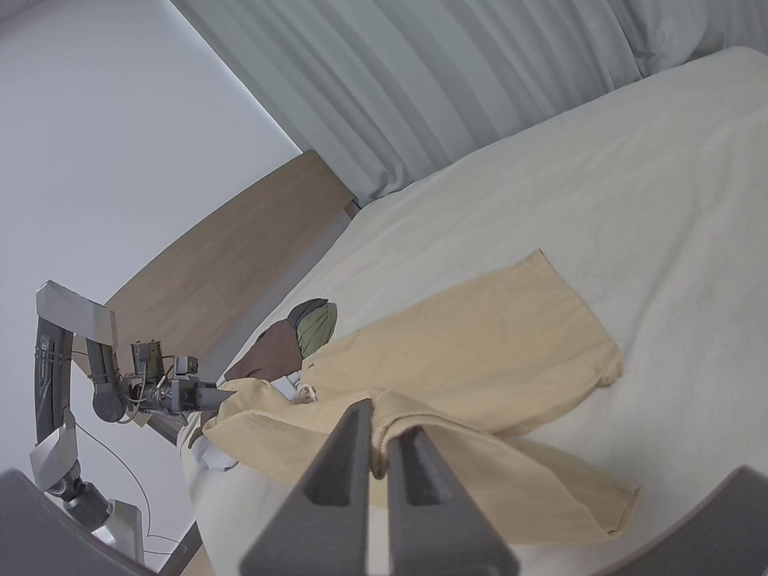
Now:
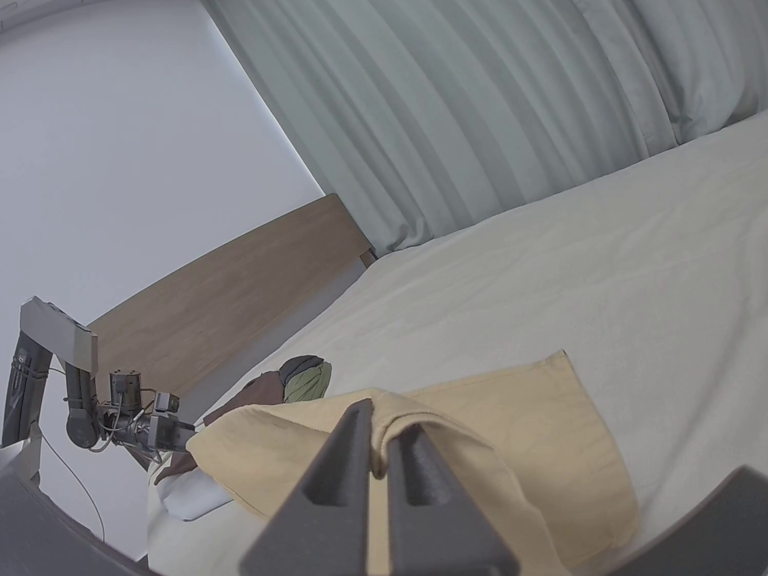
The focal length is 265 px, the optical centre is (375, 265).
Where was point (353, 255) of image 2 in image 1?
[338, 207]
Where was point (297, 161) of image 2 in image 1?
[270, 122]
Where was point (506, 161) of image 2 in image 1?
[478, 101]
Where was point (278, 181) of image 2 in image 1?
[254, 145]
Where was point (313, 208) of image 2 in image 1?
[293, 167]
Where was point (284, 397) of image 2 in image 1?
[297, 338]
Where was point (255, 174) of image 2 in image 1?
[231, 141]
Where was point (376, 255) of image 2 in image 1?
[359, 204]
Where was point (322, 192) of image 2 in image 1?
[299, 150]
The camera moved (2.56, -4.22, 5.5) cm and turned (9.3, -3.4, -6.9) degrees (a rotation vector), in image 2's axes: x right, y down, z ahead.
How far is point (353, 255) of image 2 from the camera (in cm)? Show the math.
Same point in image 1: (338, 207)
Lens distortion: small
Without the rotation = (338, 207) rotated by (-9.3, 3.4, 6.9) degrees = (359, 248)
Disparity in y = 248 - 255 = -7 px, too small to triangulate
Depth ≈ 143.6 cm
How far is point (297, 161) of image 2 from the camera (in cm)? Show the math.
Same point in image 1: (270, 122)
Lens distortion: too large to triangulate
Depth ≈ 146.5 cm
